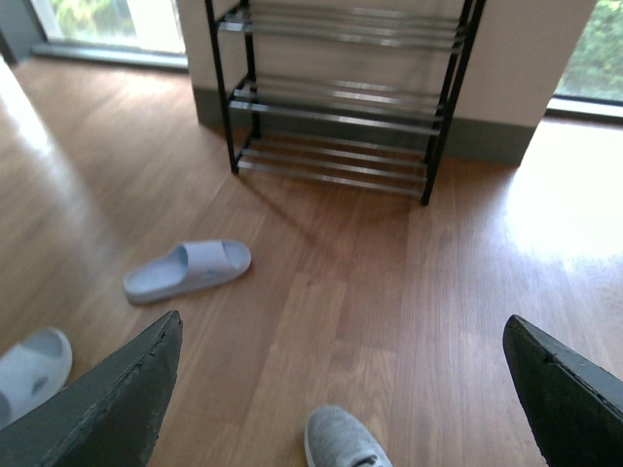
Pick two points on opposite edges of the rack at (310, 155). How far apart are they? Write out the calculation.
True size ≈ 52.3 cm
Opposite edges: (220, 102), (456, 102)
Size in pixels = 456 − 220 = 236 px
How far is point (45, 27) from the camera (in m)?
1.509
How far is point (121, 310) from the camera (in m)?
0.699
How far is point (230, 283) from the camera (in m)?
0.738
